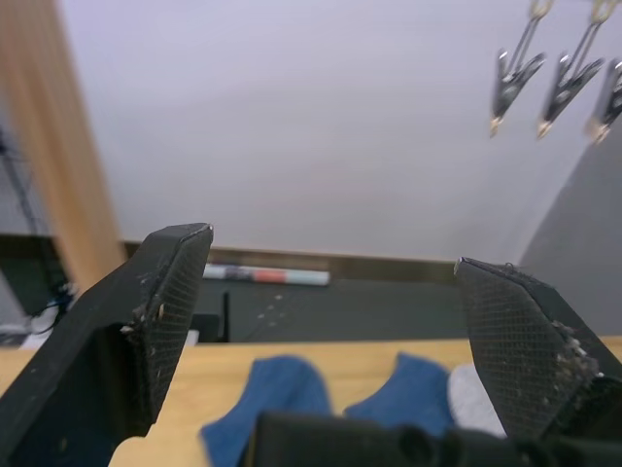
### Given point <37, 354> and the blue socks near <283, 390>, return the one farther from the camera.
Of point <37, 354> and the blue socks near <283, 390>, the camera is farther from the blue socks near <283, 390>.

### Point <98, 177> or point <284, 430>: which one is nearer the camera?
Between point <284, 430> and point <98, 177>, the nearer to the camera turns out to be point <284, 430>.

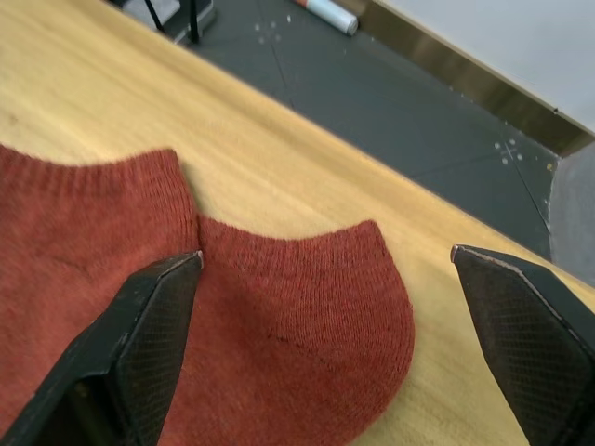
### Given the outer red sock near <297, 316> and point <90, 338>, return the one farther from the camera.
Of the outer red sock near <297, 316> and point <90, 338>, the camera is farther from the outer red sock near <297, 316>.

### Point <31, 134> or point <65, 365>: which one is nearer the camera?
Between point <65, 365> and point <31, 134>, the nearer to the camera turns out to be point <65, 365>.

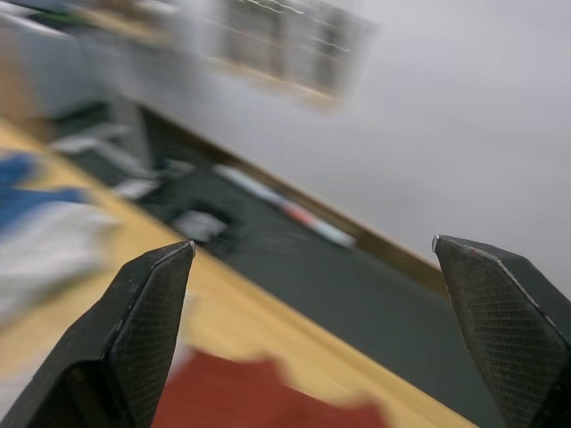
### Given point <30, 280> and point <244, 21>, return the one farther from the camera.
Of point <30, 280> and point <244, 21>, the camera is farther from point <244, 21>.

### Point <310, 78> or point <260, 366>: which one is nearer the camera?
Between point <260, 366> and point <310, 78>, the nearer to the camera turns out to be point <260, 366>.

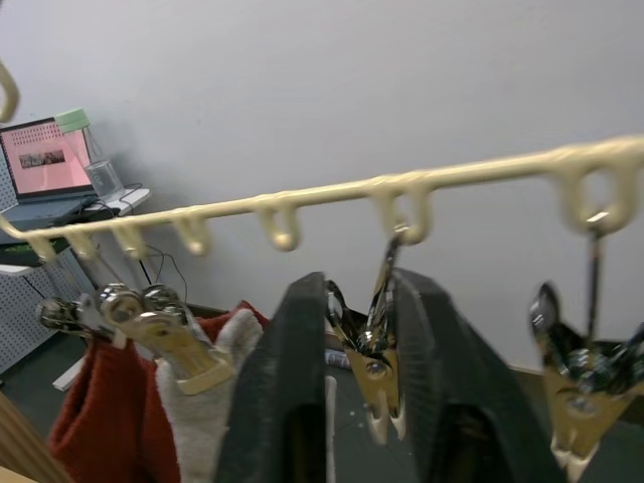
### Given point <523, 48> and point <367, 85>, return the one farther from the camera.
Of point <523, 48> and point <367, 85>, the camera is farther from point <367, 85>.

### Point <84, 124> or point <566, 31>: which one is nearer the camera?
Between point <566, 31> and point <84, 124>, the nearer to the camera turns out to be point <566, 31>.

